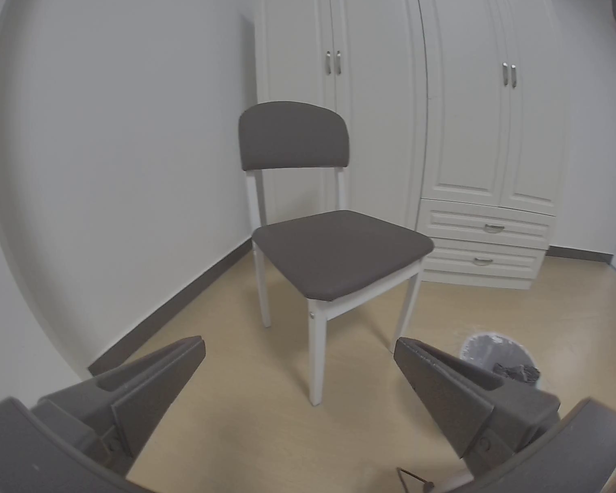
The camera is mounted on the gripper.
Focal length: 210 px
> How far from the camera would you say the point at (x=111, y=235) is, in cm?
53.8
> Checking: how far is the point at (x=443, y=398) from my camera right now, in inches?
2.1
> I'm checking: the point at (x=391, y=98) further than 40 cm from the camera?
yes
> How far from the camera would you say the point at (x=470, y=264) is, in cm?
93.6
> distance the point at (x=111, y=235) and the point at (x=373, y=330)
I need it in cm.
102.7
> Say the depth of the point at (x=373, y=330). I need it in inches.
31.2
